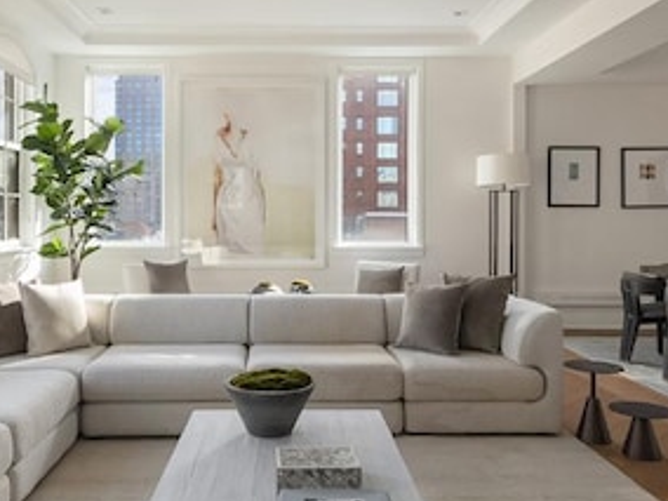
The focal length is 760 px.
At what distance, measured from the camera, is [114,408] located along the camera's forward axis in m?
3.76

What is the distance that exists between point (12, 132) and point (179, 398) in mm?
3540

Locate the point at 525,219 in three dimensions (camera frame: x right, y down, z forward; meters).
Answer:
(1.89, -0.31, 7.65)

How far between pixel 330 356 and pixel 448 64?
4.19 m

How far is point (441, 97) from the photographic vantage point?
24.2 ft

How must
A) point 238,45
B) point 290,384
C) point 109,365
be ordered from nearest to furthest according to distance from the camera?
point 290,384 → point 109,365 → point 238,45

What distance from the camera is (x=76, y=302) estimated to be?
4.27 metres

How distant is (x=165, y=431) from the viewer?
379 centimetres

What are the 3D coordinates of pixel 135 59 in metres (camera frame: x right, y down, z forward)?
(-1.94, -1.85, 7.20)

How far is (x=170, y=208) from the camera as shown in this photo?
7289mm

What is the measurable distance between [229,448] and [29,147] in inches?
162

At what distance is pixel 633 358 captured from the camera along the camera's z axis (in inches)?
242

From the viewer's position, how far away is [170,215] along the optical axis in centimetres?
730

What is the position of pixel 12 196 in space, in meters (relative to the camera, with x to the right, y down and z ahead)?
(-2.70, -0.46, 6.21)

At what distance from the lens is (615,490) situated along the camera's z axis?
3233mm

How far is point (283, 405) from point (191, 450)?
12.9 inches

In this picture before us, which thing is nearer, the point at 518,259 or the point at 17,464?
the point at 17,464

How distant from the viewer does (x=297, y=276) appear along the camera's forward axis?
7358mm

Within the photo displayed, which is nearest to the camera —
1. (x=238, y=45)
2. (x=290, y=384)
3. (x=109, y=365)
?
(x=290, y=384)

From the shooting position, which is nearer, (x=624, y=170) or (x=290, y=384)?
(x=290, y=384)

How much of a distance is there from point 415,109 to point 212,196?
7.09 feet

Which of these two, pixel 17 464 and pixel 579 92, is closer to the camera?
pixel 17 464

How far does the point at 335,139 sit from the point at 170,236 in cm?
186
